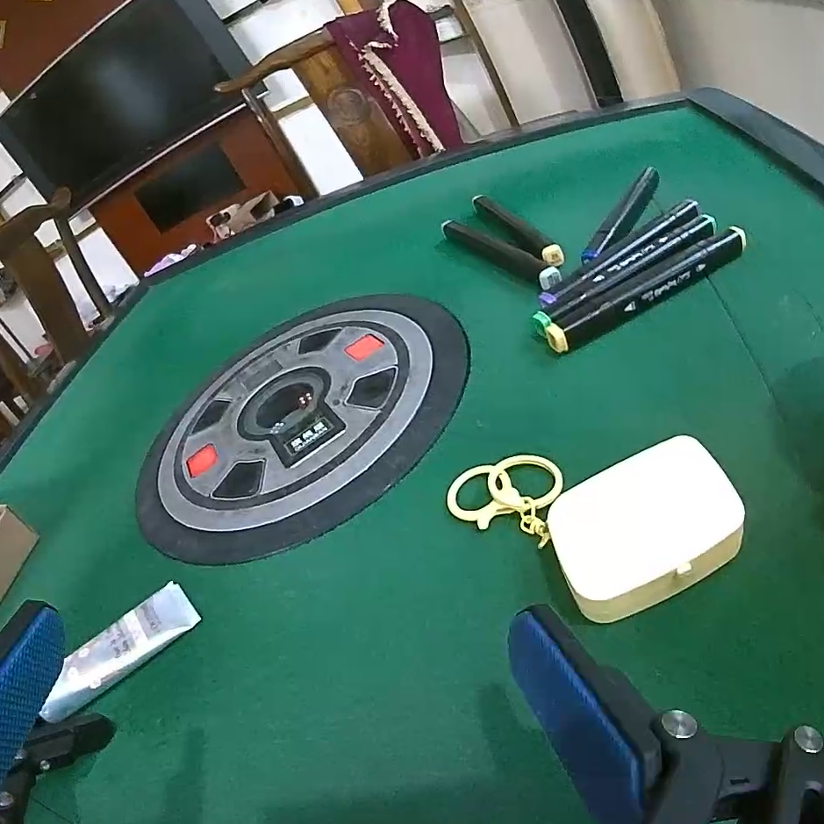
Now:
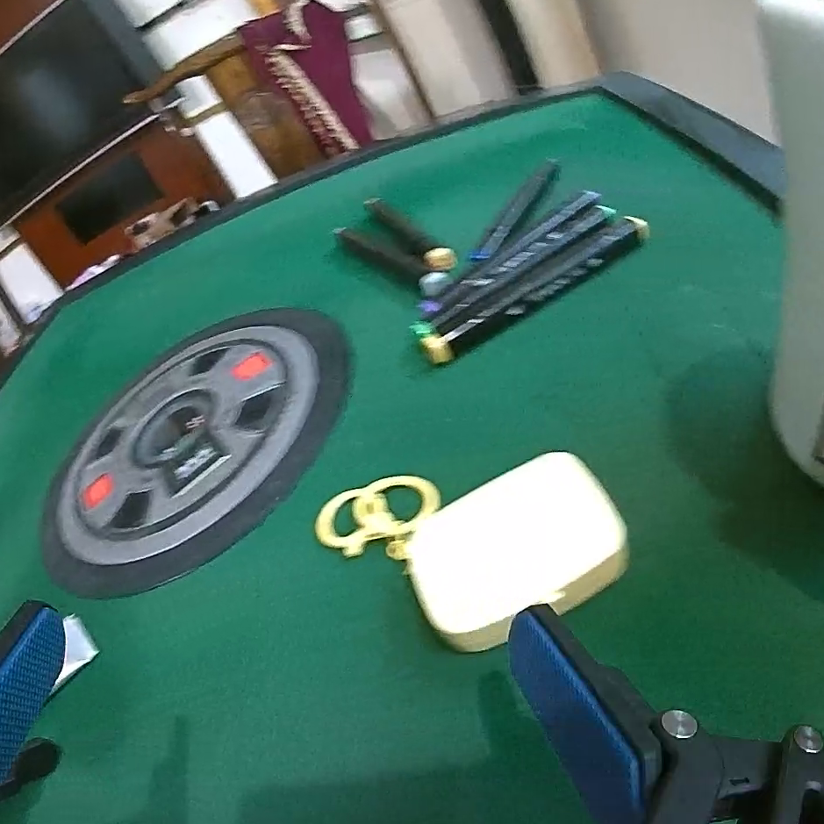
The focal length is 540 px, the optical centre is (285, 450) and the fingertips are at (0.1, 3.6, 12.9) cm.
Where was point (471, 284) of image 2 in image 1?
[589, 280]
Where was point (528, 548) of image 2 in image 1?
[657, 524]
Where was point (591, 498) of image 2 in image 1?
[717, 478]
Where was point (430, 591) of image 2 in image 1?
[568, 560]
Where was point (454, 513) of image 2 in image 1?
[586, 490]
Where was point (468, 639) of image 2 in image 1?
[604, 608]
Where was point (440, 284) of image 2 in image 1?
[553, 279]
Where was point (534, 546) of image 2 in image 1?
[663, 521]
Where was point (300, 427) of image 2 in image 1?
[419, 406]
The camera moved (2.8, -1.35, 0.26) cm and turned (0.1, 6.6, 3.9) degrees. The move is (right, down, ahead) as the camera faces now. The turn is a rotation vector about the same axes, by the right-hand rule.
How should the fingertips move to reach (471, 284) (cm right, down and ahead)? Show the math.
Same point in image 1: (589, 280)
Lens distortion: too large to triangulate
Depth ≈ 26.2 cm
Right of the camera ≈ 9.8 cm
Down from the camera ≈ -8.7 cm
Offset = (right, down, depth) − fingertips = (9.8, -8.7, 26.2) − (0.1, 3.6, 12.9) = (9.7, -12.3, 13.3) cm
Would the fingertips close on that exact spot? no
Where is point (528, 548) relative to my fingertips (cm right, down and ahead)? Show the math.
Same point in image 1: (657, 524)
Lens distortion: significant, but it mostly cancels in the depth
With the camera's turn undone = (657, 524) rotated by (-0.1, -6.6, -3.9) degrees = (576, 498)
Parallax in y = 498 − 548 = -50 px
Pixels from centre = 498 − 450 = 48 px
Depth = (focal length × move down − pixels from centre × move ahead) / parallax = (540 × (-1.35) − 48 × 0.26) / (-50) = (-729 − 12.48) / (-50) = -741.48 / (-50) = 14.8 cm
Right of the camera ≈ 7.3 cm
Down from the camera ≈ 2.9 cm
Offset = (right, down, depth) − fingertips = (7.3, 2.9, 14.8) − (0.1, 3.6, 12.9) = (7.2, -0.7, 1.9) cm
Would the fingertips close on that exact spot? no
